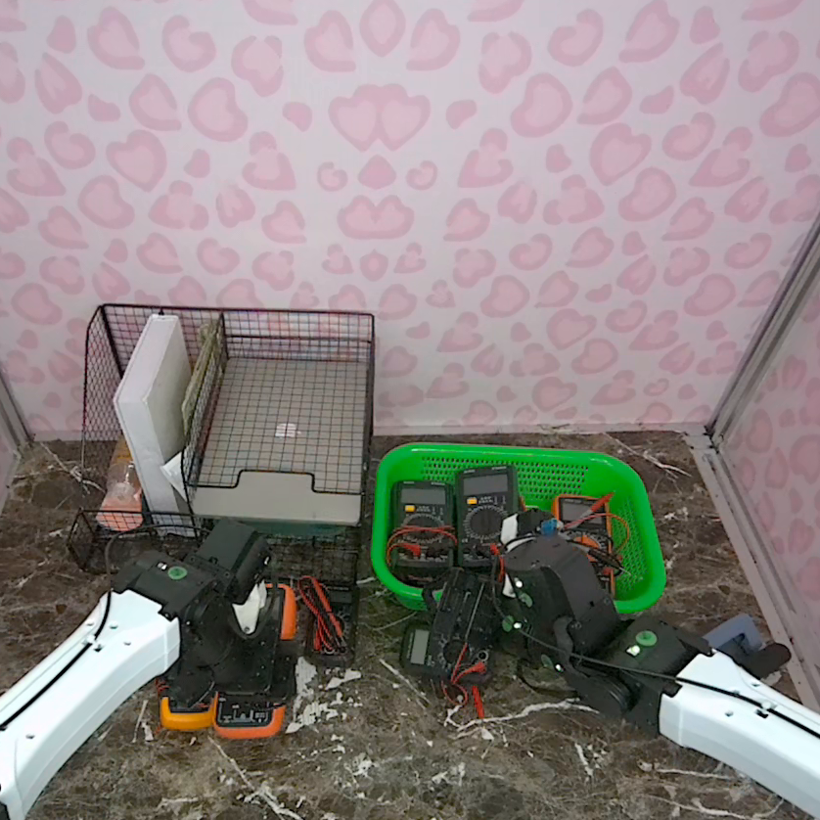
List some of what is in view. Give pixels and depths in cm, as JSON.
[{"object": "black multimeter by rack", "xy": [328, 622], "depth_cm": 95.3}, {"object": "grey tray on rack", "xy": [278, 443], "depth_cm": 105.3}, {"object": "black wire mesh rack", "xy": [247, 434], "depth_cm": 107.3}]
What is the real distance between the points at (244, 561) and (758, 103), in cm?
81.3
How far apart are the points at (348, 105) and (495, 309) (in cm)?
36.4
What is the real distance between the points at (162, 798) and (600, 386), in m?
0.904
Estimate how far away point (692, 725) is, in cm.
52.9
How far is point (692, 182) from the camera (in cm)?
94.9
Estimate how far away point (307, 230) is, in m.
1.000
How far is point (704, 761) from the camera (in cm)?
88.0
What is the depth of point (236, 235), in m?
0.999
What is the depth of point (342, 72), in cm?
85.1
